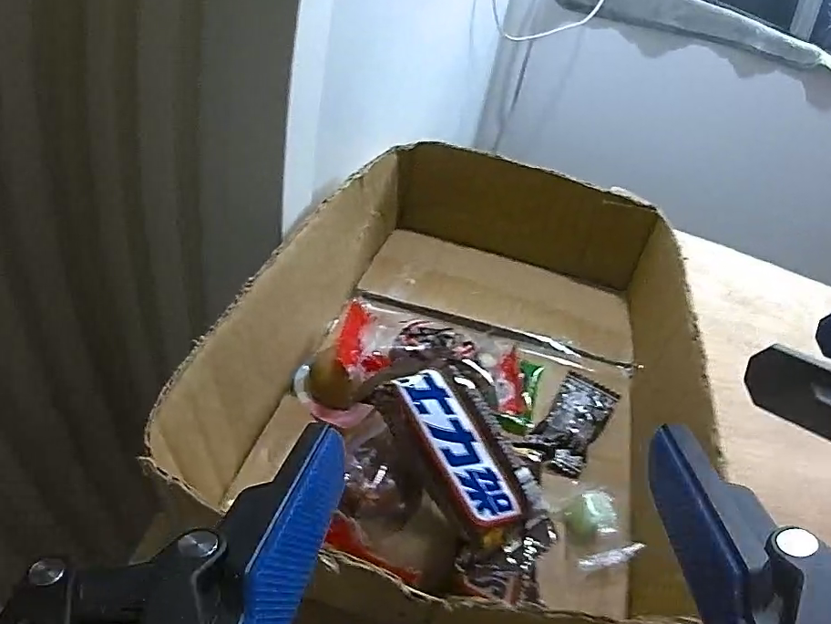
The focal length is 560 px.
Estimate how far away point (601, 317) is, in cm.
32.5
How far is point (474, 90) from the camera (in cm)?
68.6
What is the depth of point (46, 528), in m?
0.264
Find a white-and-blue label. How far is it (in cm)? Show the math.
Position in the image: (444, 421)
Edges: (416, 374), (504, 522)
Apparent span = sqrt((504 - 416)**2 + (522 - 374)**2) = 172 px
Physical span ~ 5.3 cm
Depth = focal length * physical span / apparent span = 560 * 5.3 / 172 = 17.3 cm
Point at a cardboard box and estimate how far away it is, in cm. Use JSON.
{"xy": [444, 228], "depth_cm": 35.3}
